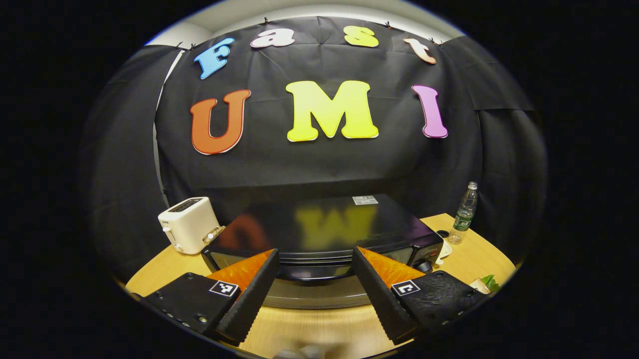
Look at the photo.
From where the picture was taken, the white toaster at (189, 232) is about 13.2 inches away.
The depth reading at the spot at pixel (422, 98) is 19.4 inches.
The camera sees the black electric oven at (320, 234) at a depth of 8.0 inches.
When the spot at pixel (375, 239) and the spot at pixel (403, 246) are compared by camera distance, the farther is the spot at pixel (375, 239).
